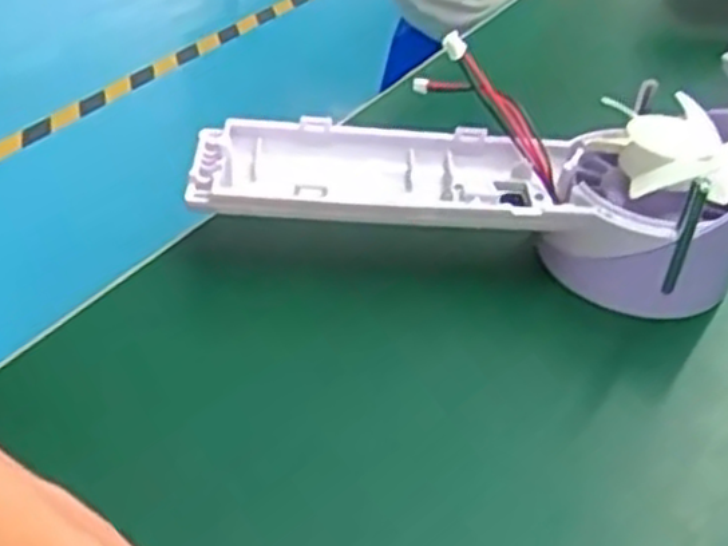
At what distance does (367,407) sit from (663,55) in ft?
0.871

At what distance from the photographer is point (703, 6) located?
0.561m

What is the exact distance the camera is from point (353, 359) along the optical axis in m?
0.324

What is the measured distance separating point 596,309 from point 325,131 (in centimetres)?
10.1

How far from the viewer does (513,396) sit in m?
0.308

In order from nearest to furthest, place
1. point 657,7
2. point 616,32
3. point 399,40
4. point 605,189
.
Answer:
point 605,189
point 657,7
point 616,32
point 399,40

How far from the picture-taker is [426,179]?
0.311 m

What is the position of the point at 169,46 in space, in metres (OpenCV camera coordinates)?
(-0.479, -0.558, 2.418)

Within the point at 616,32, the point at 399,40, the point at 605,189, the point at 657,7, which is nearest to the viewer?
the point at 605,189

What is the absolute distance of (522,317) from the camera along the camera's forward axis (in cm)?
30.5

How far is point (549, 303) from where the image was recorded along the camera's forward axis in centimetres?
30.6

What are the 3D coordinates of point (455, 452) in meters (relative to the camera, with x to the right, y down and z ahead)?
(0.030, 0.058, 0.318)

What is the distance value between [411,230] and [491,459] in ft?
0.259

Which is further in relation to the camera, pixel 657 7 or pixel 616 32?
pixel 616 32

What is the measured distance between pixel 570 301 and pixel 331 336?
0.078 meters

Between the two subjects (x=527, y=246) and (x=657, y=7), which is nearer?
(x=527, y=246)

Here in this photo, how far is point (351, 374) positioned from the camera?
1.069 feet

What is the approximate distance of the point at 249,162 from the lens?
0.999 ft

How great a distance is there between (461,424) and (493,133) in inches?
3.72

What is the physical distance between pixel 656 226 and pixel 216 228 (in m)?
0.134

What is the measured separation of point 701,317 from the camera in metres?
0.304

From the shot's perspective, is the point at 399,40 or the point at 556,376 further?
the point at 399,40

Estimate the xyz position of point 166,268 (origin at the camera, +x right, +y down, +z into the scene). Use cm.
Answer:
(-6.5, -0.2, 32.4)
